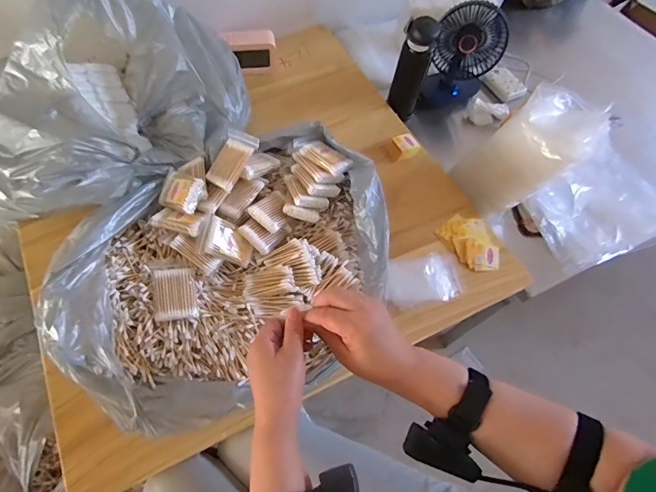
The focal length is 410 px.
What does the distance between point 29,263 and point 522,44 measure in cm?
147.8

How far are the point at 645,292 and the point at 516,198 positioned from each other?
34.70 inches

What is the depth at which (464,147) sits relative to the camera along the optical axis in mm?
1091

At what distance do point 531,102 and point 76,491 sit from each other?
0.891 m

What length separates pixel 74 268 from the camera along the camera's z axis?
51.4 cm

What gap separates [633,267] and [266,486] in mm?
1433

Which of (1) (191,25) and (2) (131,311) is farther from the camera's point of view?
(1) (191,25)

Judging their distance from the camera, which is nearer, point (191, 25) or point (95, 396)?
point (95, 396)

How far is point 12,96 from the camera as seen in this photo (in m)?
0.598

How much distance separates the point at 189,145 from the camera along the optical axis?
632 millimetres

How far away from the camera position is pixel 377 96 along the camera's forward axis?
944mm

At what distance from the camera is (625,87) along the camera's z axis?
1327 mm

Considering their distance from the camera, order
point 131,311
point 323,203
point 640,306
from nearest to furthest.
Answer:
point 131,311 → point 323,203 → point 640,306

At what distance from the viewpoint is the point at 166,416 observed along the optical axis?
50.2cm

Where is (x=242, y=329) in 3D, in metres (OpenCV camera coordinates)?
(-0.127, 0.123, 0.586)

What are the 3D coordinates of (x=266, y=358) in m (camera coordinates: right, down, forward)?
(-0.064, 0.115, 0.412)

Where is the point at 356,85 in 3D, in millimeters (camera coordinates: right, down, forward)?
(61, -366, 938)

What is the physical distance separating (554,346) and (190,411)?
3.652ft

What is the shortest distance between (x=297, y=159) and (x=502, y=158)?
0.364m

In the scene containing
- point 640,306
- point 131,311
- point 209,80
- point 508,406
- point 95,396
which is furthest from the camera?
point 640,306

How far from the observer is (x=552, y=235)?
0.834 metres

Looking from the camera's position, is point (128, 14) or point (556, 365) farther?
point (556, 365)

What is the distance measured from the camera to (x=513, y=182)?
2.507 ft
